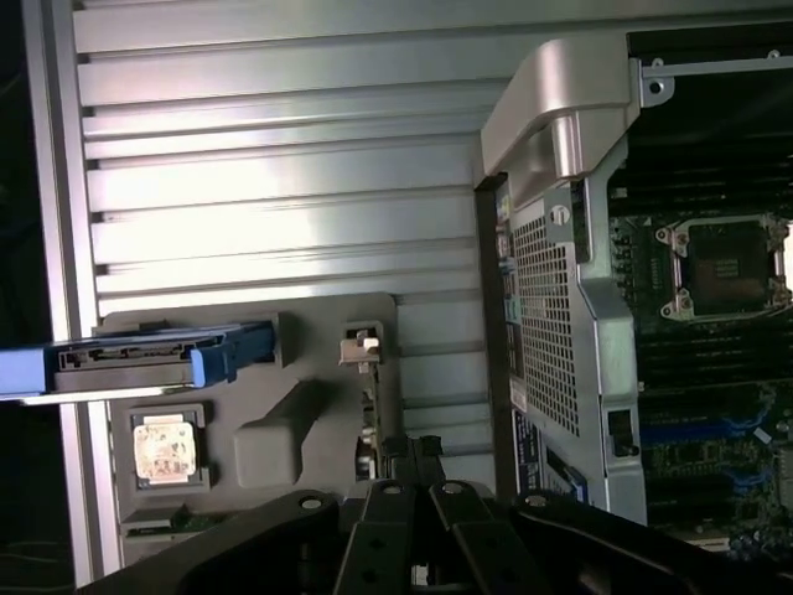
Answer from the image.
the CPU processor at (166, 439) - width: 4.8 cm
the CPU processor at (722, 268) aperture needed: 8.2 cm
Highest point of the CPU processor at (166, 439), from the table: 2.5 cm
